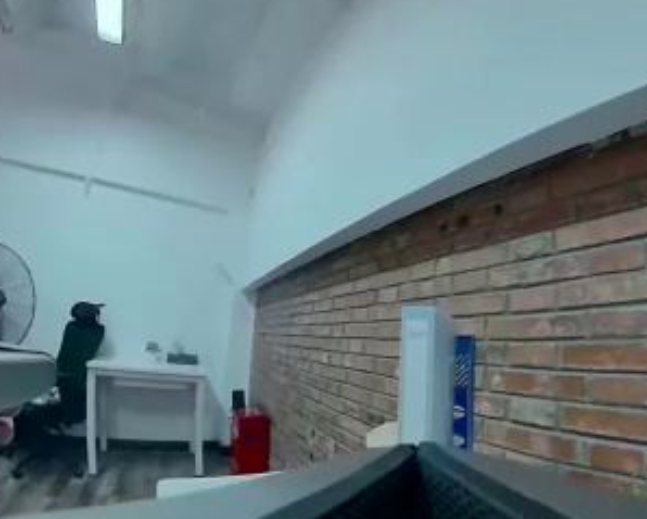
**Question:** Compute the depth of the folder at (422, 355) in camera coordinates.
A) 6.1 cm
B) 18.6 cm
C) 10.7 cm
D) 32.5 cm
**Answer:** D) 32.5 cm

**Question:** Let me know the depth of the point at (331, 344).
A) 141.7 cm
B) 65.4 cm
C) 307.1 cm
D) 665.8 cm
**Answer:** A) 141.7 cm

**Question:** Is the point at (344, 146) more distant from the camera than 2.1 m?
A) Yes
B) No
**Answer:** B) No

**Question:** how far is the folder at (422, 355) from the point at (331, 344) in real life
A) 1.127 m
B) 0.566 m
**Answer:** A) 1.127 m

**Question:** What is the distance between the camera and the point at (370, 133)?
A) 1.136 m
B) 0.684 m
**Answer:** A) 1.136 m

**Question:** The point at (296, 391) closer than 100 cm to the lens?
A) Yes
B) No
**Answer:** B) No

